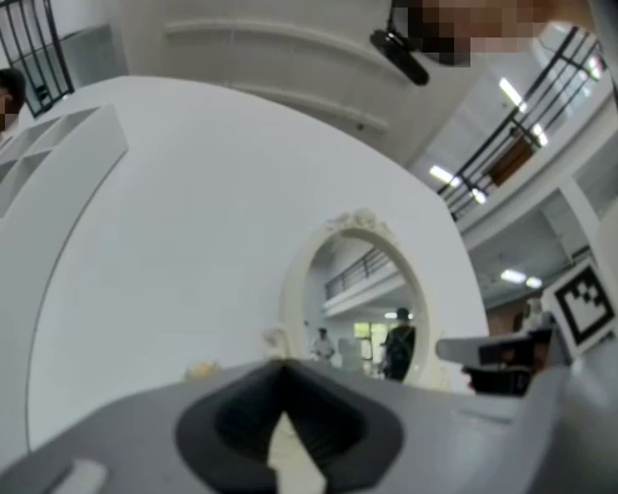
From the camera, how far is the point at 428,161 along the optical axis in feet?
15.812

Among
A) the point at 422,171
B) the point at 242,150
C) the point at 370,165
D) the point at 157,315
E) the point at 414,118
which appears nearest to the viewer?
the point at 157,315

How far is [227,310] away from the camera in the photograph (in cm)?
42.3

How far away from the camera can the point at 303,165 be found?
0.826 metres

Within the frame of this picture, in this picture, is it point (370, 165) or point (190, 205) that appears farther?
point (370, 165)

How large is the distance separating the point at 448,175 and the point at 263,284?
679.3cm

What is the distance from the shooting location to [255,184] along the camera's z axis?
678 millimetres

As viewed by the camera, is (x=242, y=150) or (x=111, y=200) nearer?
(x=111, y=200)

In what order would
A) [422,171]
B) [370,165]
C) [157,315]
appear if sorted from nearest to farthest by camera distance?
[157,315]
[370,165]
[422,171]

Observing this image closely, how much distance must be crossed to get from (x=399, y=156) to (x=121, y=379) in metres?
5.787

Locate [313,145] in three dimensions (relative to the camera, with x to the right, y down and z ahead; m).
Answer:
(0.033, -0.539, 0.959)

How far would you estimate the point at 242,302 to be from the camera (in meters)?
0.446

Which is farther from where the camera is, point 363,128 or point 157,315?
point 363,128

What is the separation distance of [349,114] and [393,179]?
4.317 meters

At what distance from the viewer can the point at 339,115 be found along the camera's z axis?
4.250m

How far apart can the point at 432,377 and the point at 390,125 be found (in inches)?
226.98

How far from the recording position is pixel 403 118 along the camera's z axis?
164.32 inches

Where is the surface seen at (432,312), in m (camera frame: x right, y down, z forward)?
(0.443, 0.219, 0.600)

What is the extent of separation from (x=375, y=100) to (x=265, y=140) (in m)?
4.678

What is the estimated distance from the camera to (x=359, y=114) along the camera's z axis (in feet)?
13.891

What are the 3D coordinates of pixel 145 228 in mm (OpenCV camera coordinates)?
(-503, -71, 462)

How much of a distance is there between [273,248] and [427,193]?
110.7cm

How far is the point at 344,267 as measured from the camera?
2.072 feet
